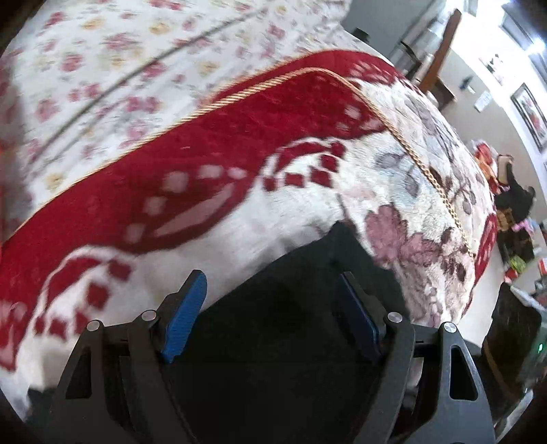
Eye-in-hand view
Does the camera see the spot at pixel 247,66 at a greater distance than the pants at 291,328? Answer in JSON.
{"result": true}

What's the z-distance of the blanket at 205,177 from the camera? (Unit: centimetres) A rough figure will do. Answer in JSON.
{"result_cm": 18}

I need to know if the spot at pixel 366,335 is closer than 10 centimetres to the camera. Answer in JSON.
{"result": true}

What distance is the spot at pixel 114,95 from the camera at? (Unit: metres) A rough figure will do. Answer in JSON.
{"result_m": 0.17}

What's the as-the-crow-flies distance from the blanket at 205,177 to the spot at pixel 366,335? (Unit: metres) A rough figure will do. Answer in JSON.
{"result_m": 0.17}

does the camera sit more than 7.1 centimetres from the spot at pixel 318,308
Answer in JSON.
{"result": true}

